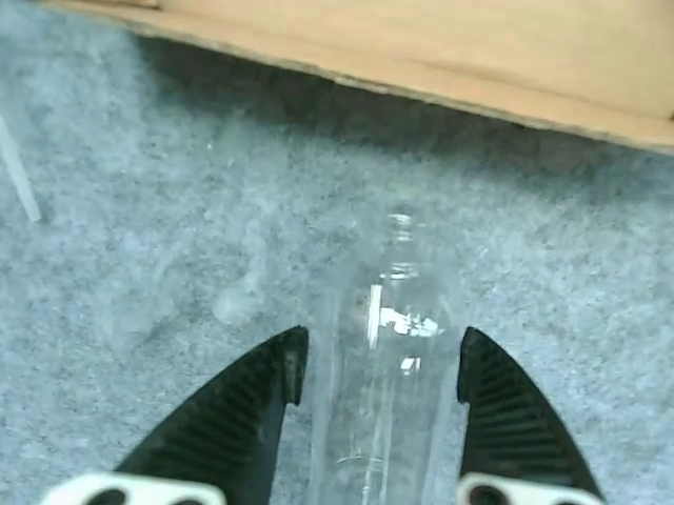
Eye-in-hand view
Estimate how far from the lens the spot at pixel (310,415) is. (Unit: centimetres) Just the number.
17.3
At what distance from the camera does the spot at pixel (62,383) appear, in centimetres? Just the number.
16.9
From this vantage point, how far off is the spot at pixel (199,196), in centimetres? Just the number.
13.7
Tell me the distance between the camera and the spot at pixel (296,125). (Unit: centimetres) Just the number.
12.7
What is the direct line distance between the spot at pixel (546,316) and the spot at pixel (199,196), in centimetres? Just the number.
11.2
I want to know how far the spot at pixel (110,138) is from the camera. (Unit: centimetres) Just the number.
13.0
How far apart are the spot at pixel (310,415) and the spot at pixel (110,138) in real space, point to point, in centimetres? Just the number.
11.2
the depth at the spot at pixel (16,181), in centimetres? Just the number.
13.6
